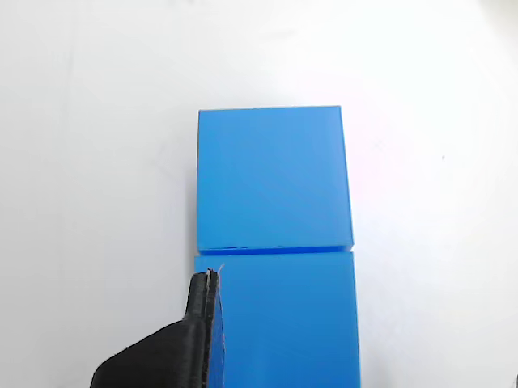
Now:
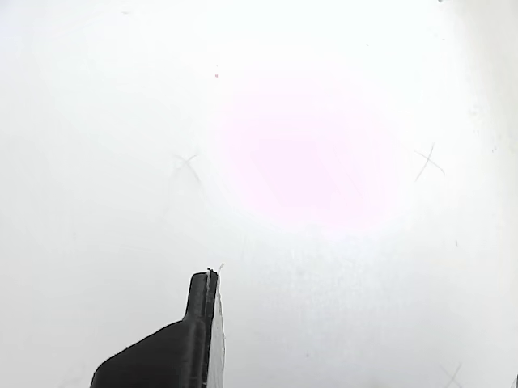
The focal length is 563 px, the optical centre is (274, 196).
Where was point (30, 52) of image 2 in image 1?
[423, 263]
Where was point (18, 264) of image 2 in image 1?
out of view
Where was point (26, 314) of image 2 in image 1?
out of view
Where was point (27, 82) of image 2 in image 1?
[435, 307]
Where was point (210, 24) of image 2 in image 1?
out of view
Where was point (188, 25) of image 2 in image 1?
out of view
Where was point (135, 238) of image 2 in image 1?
out of view
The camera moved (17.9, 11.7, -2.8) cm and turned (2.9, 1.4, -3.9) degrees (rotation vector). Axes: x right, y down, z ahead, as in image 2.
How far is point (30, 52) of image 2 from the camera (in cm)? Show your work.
Match in image 1: (423, 263)
Lens distortion: too large to triangulate
Depth by eye ≈ 25.1 cm
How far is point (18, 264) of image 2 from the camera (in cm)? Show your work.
Match in image 1: out of view, so can't triangulate
Depth by eye ≈ 20.7 cm
